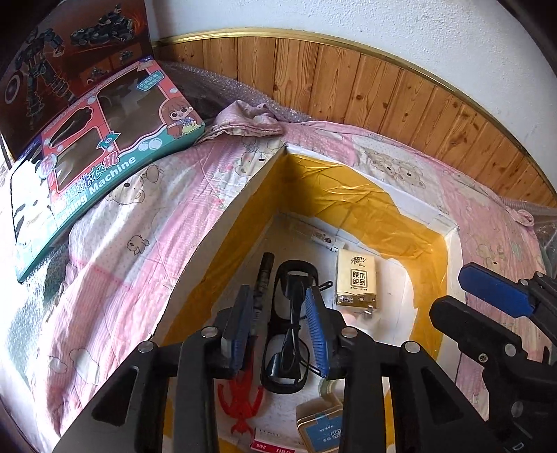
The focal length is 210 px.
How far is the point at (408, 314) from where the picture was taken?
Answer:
23.5 centimetres
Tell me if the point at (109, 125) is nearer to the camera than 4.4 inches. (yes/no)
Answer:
no
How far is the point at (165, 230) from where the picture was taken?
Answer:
27.9 centimetres
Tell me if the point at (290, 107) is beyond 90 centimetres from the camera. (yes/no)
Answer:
no
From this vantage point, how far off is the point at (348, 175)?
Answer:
20.6 centimetres
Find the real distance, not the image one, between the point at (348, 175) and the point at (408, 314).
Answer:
19.9 centimetres
